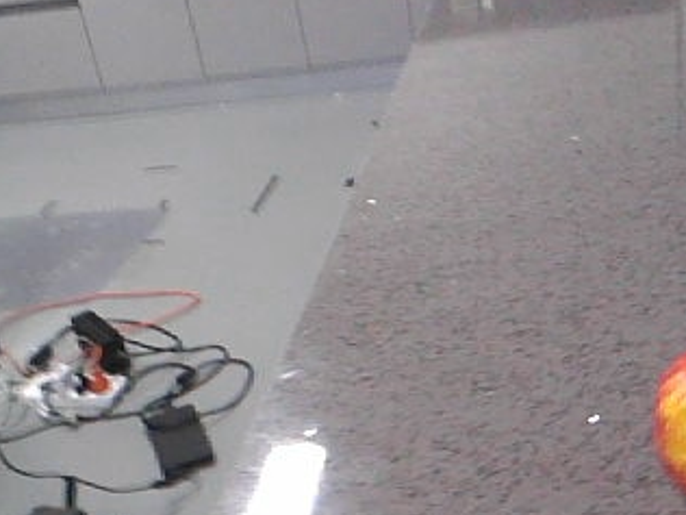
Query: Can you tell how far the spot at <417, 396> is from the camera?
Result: 23.0 in
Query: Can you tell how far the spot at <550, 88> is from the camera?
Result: 40.9 in
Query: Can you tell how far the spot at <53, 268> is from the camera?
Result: 119.8 in
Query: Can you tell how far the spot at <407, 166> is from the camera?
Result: 36.0 in
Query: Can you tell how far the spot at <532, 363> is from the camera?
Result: 23.3 in
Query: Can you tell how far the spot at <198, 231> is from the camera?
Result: 122.8 in
